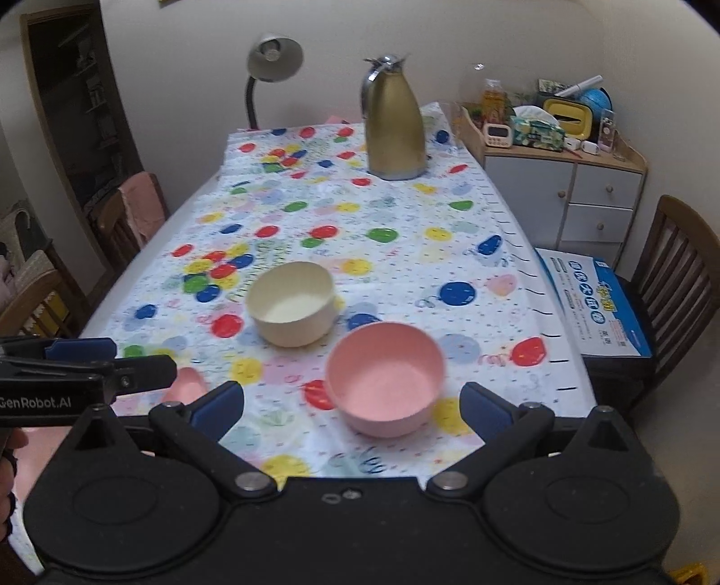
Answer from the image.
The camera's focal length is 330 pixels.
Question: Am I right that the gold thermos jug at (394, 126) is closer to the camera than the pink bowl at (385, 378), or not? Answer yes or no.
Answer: No

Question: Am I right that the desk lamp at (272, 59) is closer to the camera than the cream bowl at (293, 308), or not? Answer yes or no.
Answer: No

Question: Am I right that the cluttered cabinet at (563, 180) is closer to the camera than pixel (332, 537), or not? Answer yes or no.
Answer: No

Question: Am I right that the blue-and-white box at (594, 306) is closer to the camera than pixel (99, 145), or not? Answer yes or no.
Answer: Yes

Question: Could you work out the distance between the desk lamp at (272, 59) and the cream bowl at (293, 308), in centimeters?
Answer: 66.9 cm

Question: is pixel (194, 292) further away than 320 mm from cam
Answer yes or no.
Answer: Yes

